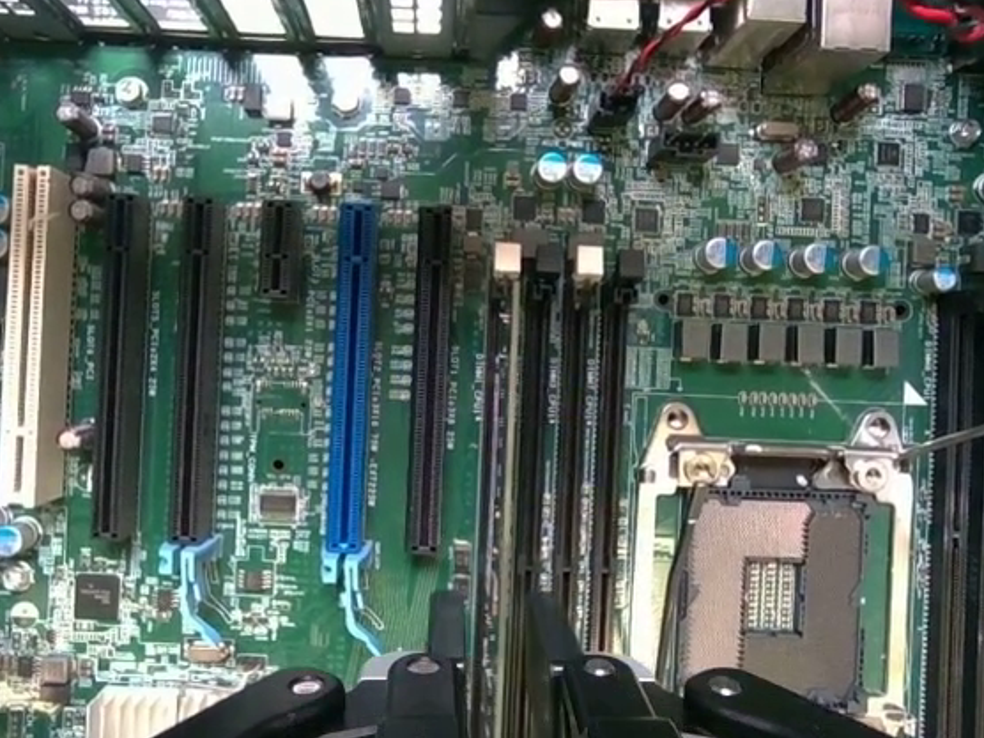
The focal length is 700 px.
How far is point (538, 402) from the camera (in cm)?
18.8
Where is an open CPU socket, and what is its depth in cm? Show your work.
Position in the image: (781, 576)
Endpoints: (632, 563), (910, 571)
Span in the image = √((910 - 632)² + (571 - 563)²) = 278 px
Actual span ≈ 7.8 cm
Distance = focal length · actual span / span in the image = 700 · 7.8 / 278 = 19.6 cm
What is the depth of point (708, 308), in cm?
19.1
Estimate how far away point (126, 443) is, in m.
0.183
